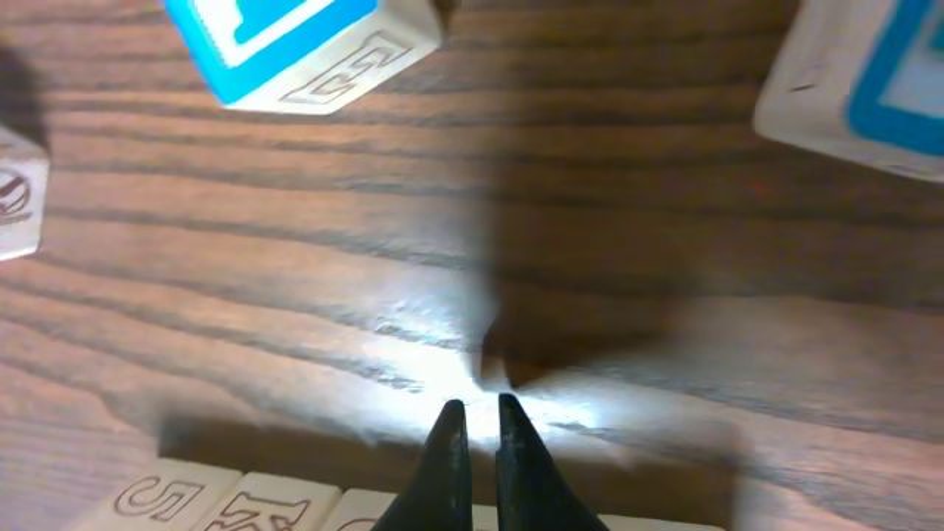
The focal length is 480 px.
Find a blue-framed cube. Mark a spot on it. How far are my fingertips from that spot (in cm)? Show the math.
Where the fingertips would meet: pixel (466, 439), depth ≈ 9.5 cm
Blue-framed cube: pixel (297, 46), depth ≈ 6.6 cm
Ahead = object depth - fingertip depth = 6.6 - 9.5 = -2.9 cm
Right of the fingertips ≈ -2.4 cm
Down from the fingertips ≈ -6.5 cm
Distance = √(ahead² + right² + down²) = √((-2.9)² + (-2.4)² + (-6.5)²) = 7.5 cm
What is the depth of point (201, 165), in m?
0.110
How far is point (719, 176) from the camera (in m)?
0.086
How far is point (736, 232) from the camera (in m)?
0.087
